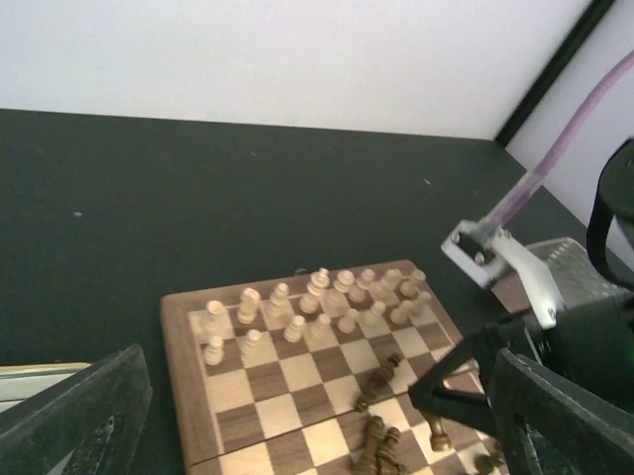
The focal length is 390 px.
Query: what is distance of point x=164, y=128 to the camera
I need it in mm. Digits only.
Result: 560
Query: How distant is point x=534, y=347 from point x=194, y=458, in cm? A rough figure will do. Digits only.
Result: 23
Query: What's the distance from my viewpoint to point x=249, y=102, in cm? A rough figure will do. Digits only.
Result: 64
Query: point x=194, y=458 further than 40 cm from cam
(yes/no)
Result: no
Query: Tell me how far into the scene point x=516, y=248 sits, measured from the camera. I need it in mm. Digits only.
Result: 226
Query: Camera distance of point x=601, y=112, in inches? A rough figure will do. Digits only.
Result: 29
